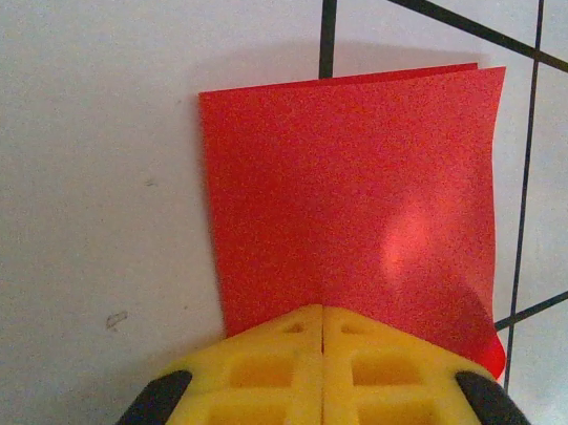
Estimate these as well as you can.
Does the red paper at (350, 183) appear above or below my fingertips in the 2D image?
above
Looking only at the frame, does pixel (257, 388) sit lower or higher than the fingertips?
lower
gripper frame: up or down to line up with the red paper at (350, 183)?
up
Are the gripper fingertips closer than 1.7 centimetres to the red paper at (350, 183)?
no
